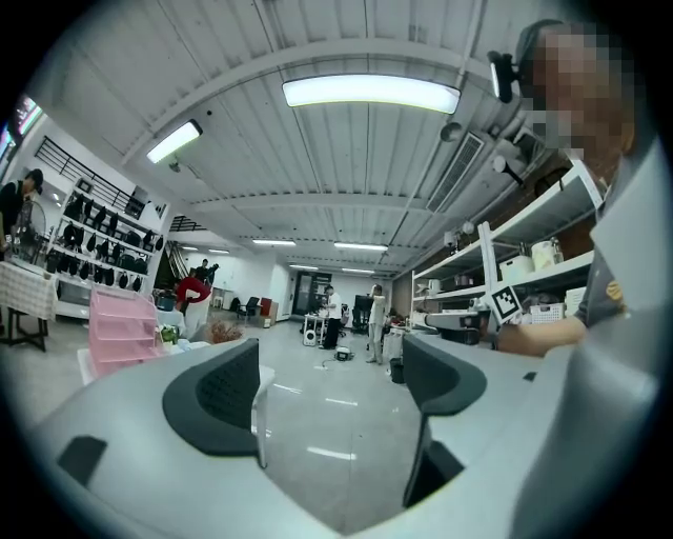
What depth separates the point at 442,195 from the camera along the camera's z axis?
1681mm

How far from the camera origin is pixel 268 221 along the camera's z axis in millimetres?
3553

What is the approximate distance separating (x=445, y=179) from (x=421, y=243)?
2.493 metres

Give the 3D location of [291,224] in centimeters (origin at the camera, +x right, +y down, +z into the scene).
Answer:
(-98.9, -95.1, 363.1)

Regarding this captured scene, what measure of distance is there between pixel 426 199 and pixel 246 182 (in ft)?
9.504

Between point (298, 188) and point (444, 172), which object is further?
point (298, 188)

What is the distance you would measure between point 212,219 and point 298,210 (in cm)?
263.2

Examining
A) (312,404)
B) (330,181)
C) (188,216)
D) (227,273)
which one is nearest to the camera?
(312,404)

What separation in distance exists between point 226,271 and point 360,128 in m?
5.748

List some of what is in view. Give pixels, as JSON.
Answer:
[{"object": "pink organizer", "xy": [122, 331]}]

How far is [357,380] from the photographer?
85.18 inches

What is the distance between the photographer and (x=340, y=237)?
4028 mm

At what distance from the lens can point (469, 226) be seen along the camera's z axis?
1394 millimetres

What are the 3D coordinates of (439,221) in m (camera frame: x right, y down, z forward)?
(2.015, -0.827, 2.650)

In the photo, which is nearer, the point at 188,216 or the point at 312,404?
the point at 312,404

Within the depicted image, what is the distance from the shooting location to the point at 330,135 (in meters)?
1.419

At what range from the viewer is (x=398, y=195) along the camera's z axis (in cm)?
221.0

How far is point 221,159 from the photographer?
1.727 meters
